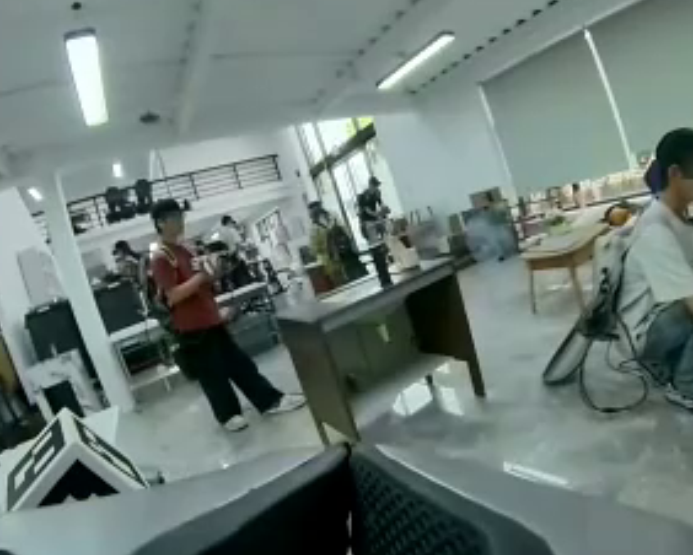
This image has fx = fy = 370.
Measured from the camera, is pixel (232, 114) farther than pixel (143, 428)? Answer yes or no.
yes
depth of pixel (603, 160)
Answer in a sentence.
Pixel (603, 160) has a depth from the camera of 3.71 m.
Can you see whether pixel (384, 57) or pixel (234, 62) is farther from the camera? Answer in a sentence.
Between pixel (384, 57) and pixel (234, 62), the one lying at greater depth is pixel (384, 57).
Out of pixel (237, 148) and pixel (610, 57), which is closer in? Answer in a sentence.
Of pixel (237, 148) and pixel (610, 57), nearest the camera position is pixel (610, 57).
